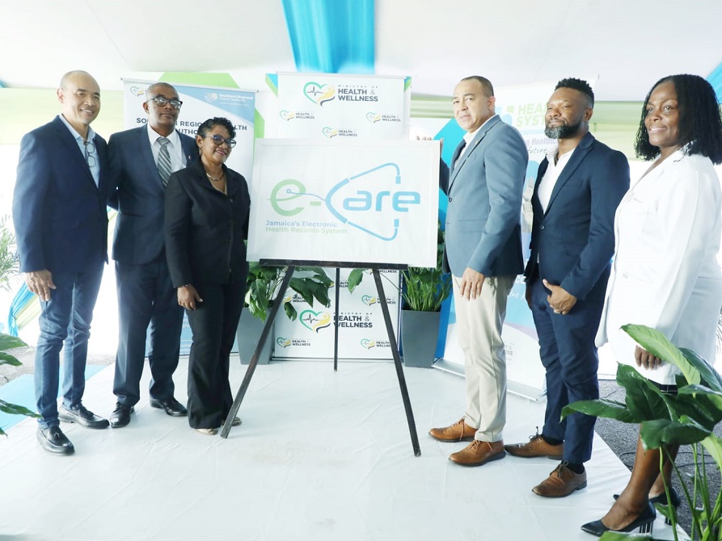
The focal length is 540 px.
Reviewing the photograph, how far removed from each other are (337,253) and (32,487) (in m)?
1.59

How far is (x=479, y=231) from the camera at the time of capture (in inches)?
95.1

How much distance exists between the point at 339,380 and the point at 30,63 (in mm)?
3453

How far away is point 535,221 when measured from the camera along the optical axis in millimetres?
2428

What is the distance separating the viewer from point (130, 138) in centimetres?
280

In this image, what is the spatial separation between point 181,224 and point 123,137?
653 mm

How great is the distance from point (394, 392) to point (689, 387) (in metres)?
2.30

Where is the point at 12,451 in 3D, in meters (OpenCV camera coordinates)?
(-1.60, 0.83, 2.48)

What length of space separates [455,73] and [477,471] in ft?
9.91

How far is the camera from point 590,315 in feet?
7.30

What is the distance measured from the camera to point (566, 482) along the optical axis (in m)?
2.24

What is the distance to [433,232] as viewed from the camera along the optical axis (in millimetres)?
2583

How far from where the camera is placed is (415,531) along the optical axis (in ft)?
6.44

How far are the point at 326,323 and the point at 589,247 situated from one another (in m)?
2.43

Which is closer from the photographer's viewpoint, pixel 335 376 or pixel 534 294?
pixel 534 294

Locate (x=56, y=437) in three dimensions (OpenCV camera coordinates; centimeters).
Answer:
(-141, 77, 250)

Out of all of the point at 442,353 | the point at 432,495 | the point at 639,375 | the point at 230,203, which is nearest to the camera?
the point at 639,375

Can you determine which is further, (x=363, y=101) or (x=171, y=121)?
(x=363, y=101)

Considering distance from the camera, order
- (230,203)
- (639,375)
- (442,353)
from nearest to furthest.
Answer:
(639,375)
(230,203)
(442,353)

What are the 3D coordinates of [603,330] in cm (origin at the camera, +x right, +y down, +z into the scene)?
(90, 22, 203)

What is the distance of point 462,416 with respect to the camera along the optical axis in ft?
10.2

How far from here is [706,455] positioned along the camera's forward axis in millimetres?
2978

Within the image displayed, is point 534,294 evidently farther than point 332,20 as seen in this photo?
No
